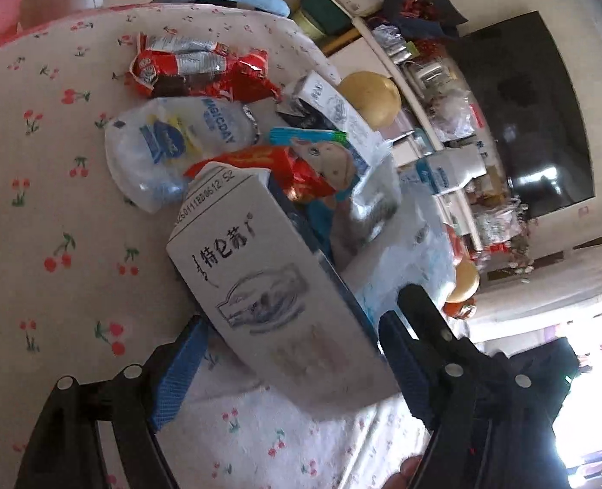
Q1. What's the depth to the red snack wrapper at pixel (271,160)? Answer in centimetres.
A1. 11.3 cm

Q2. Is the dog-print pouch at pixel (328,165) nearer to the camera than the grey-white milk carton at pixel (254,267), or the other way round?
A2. The grey-white milk carton

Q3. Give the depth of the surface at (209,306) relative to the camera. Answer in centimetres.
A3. 10.6 cm

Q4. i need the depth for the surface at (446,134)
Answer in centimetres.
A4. 108.0 cm

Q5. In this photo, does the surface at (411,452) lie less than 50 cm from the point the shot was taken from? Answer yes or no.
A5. Yes

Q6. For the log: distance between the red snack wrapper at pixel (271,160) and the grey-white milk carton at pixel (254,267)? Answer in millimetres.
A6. 49 mm

